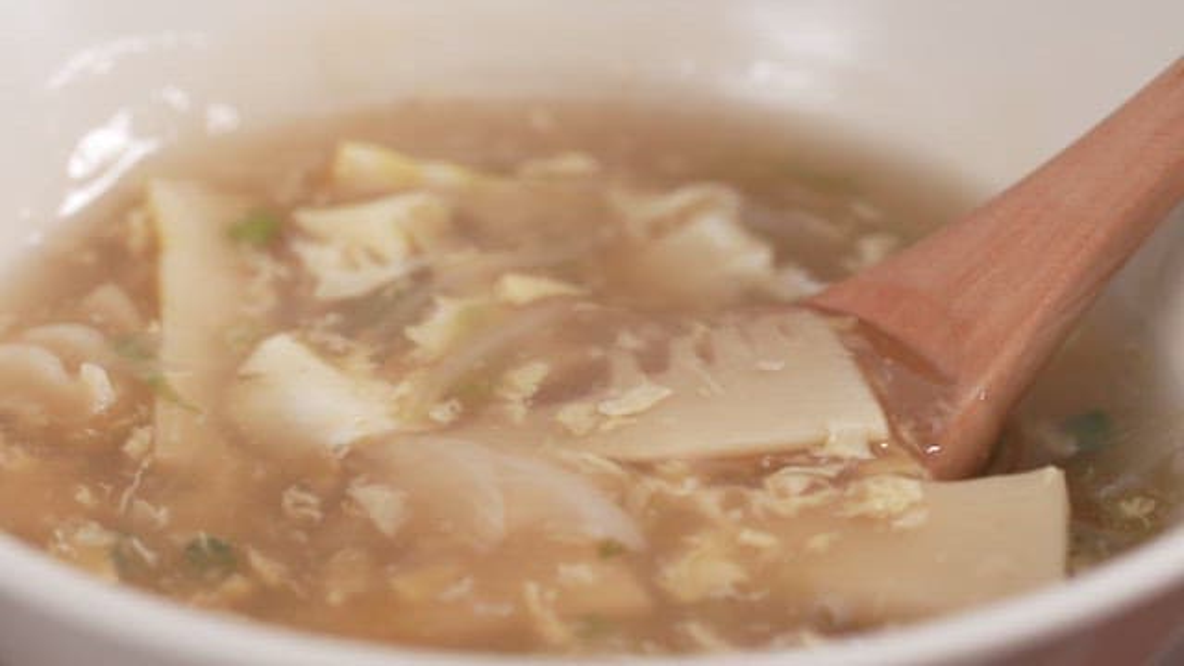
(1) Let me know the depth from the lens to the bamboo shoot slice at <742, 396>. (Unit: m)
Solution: about 0.337 m
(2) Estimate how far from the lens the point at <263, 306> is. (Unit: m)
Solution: about 0.369 m
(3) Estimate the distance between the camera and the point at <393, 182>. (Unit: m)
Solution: about 0.402 m
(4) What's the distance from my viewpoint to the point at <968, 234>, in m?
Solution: about 0.350 m
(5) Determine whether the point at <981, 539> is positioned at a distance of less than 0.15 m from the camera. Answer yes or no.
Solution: no
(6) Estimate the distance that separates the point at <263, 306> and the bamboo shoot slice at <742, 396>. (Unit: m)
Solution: about 0.072 m
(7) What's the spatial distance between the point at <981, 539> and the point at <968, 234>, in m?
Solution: about 0.053 m
